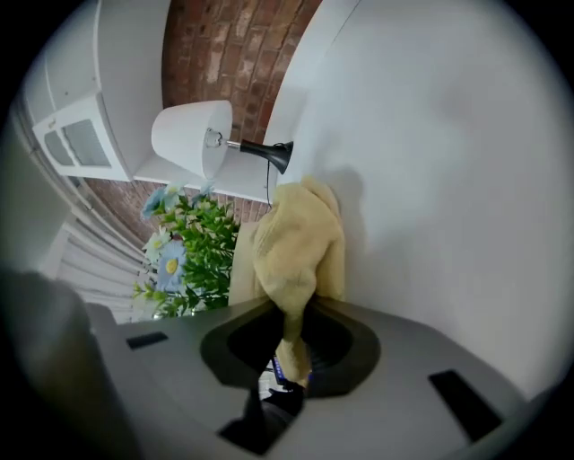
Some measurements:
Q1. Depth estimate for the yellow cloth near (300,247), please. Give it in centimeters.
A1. around 9.8 centimeters

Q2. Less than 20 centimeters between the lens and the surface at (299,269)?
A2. yes

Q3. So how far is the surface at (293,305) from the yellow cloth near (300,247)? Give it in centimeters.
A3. around 4.1 centimeters

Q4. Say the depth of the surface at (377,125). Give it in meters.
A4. around 0.085 meters

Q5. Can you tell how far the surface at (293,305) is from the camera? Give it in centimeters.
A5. around 8.7 centimeters

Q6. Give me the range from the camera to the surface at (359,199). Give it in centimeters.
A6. around 10.1 centimeters

